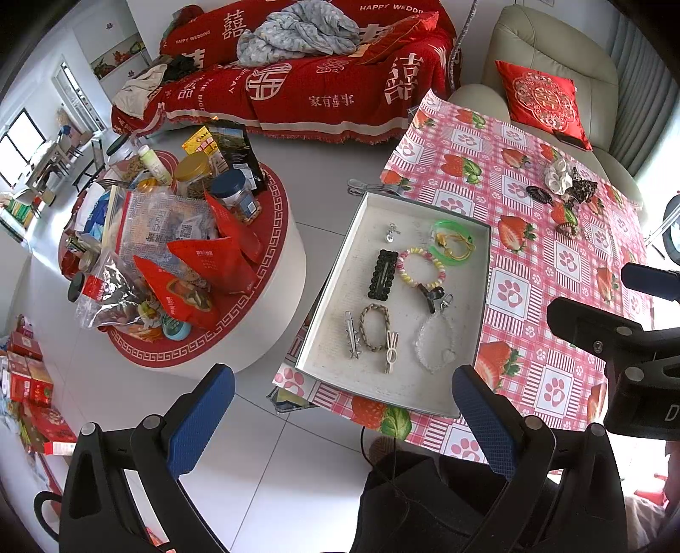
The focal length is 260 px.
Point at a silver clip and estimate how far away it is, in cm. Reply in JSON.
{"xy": [352, 334], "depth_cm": 33.3}
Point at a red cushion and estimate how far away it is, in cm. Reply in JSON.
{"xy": [530, 106], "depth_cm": 65.1}
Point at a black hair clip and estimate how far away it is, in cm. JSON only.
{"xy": [386, 266], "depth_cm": 36.7}
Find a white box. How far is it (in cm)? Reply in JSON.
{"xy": [412, 386], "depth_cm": 30.7}
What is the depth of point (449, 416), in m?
0.262
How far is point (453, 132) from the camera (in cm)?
50.2
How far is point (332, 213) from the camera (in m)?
1.096
